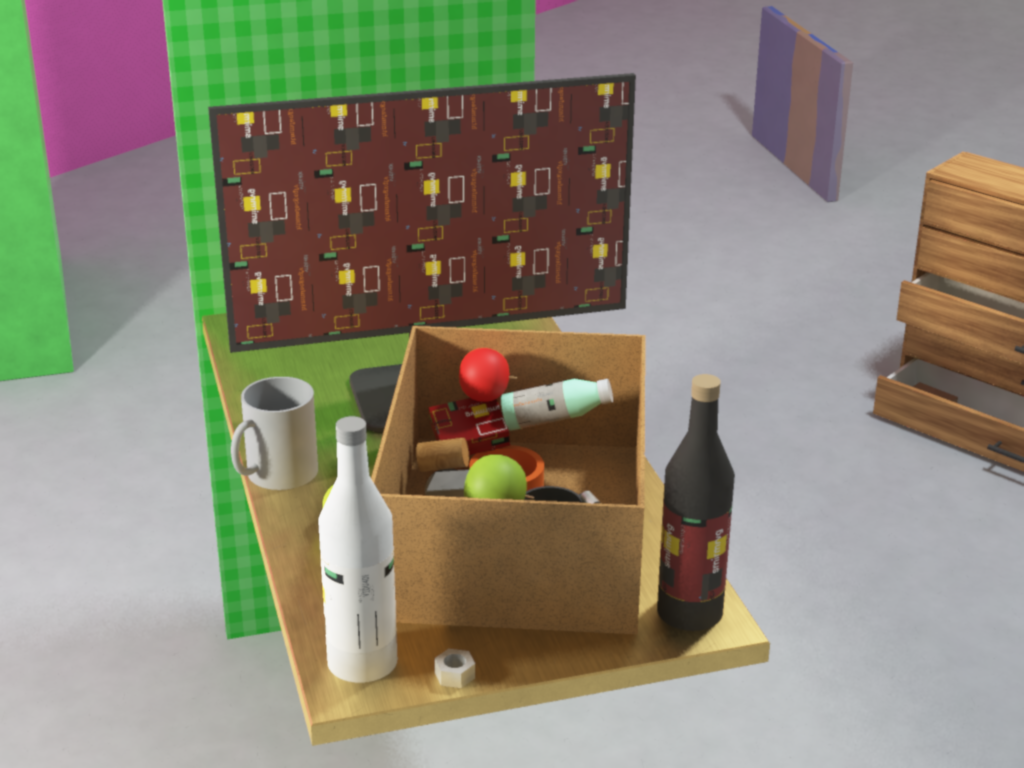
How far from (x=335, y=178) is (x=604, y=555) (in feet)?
2.110

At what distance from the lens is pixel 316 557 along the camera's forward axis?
198.5 centimetres

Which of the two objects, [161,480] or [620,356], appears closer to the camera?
[620,356]

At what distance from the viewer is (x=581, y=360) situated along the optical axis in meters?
2.144

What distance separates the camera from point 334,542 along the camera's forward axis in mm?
1701

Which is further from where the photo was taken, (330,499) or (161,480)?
(161,480)

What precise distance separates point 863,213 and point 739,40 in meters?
1.503

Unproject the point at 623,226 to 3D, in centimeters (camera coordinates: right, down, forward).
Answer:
(15.3, -21.6, 226.8)

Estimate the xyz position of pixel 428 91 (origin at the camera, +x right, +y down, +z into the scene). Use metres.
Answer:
(-0.106, -0.372, 2.105)

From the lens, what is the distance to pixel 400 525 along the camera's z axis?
1810 millimetres

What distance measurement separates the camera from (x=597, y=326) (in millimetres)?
3862

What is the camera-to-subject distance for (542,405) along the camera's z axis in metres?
2.076

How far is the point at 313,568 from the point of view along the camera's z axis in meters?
1.966

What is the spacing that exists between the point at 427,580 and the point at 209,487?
1.497m

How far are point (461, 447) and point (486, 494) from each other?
170 millimetres

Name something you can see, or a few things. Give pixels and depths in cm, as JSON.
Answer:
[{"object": "bottle", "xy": [357, 566], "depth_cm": 170.9}]

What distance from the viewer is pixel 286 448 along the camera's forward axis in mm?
2086

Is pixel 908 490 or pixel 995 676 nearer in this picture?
pixel 995 676
